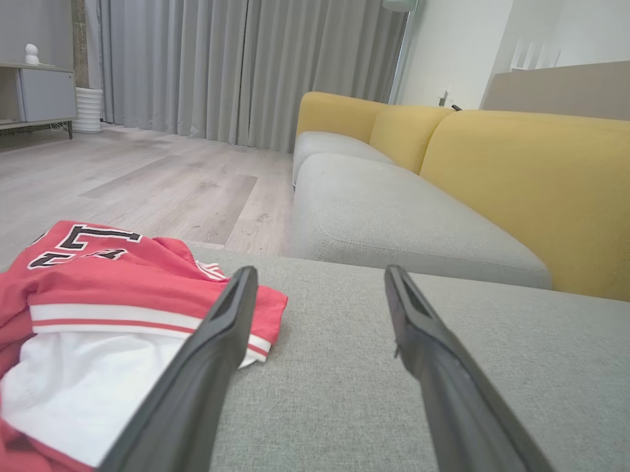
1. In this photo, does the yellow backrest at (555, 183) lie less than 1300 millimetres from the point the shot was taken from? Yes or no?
yes
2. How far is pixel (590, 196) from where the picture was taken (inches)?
approximately 27.7 inches
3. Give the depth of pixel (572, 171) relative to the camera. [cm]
approximately 76.2 centimetres
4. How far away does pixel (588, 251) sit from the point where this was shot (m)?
approximately 0.687 metres
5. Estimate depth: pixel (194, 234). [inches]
approximately 51.5 inches
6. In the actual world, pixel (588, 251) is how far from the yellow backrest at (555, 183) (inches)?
approximately 8.1 inches
